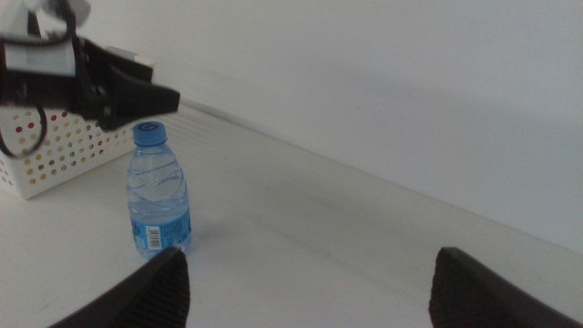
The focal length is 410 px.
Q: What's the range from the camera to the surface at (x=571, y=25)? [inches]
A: 17.9in.
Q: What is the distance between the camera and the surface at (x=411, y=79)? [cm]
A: 58.7cm.
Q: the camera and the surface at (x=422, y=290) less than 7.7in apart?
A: Nope.
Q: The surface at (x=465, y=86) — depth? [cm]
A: 54.9cm.
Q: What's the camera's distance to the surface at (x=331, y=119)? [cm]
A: 69.6cm.
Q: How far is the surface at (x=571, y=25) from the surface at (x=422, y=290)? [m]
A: 0.339m.
